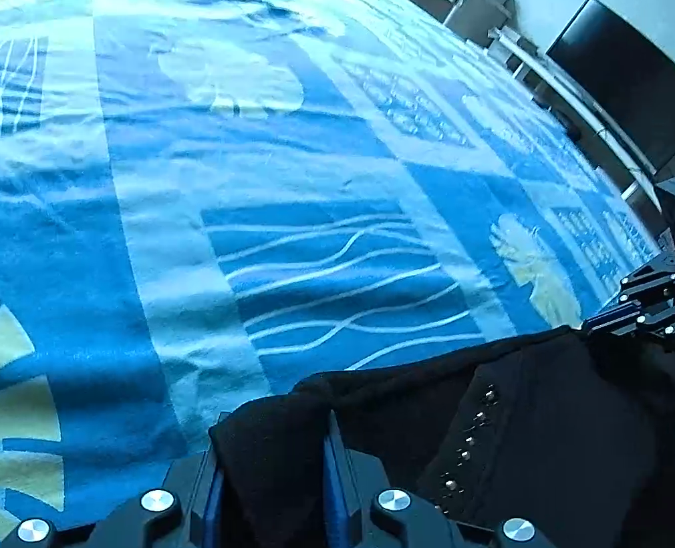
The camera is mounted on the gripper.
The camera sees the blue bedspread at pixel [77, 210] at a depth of 6.3 in.
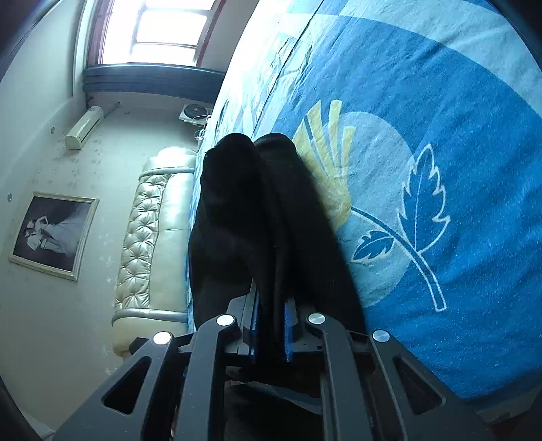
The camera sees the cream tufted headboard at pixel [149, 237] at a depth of 53.3 in.
